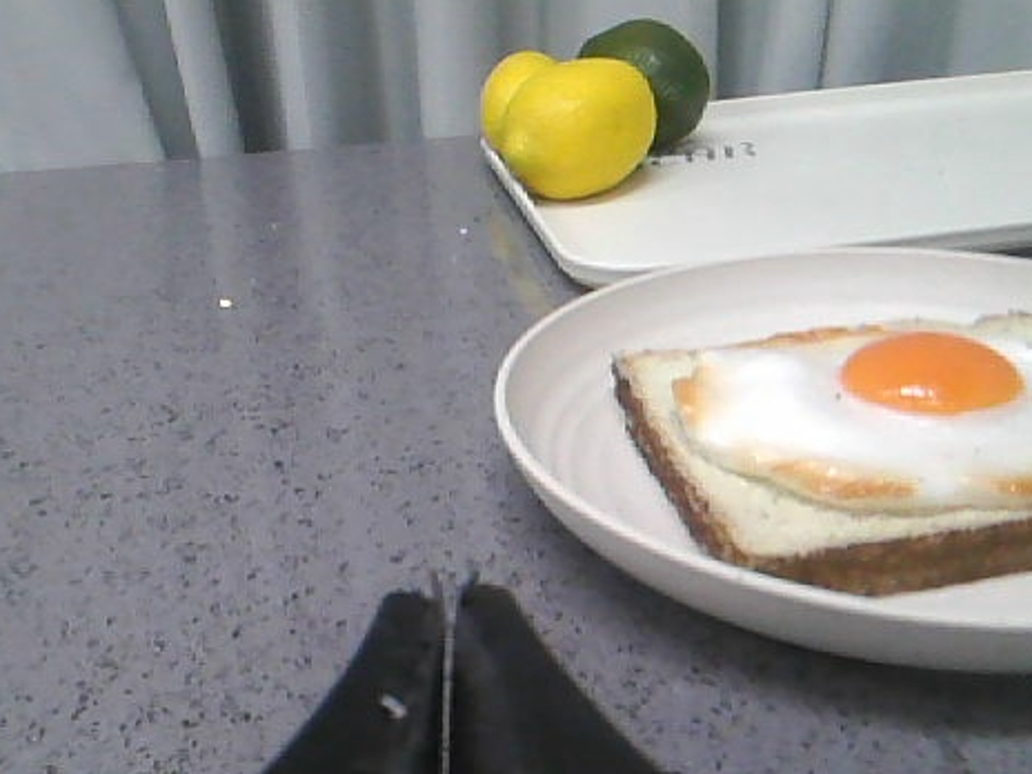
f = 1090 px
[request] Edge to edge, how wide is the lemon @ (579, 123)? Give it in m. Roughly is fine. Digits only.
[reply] 0.08
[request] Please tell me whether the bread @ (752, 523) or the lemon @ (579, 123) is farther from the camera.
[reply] lemon
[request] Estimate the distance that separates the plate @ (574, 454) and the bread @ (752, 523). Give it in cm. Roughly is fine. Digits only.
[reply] 7
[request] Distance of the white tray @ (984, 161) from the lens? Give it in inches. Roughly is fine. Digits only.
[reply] 22
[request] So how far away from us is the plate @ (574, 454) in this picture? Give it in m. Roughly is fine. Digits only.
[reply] 0.30
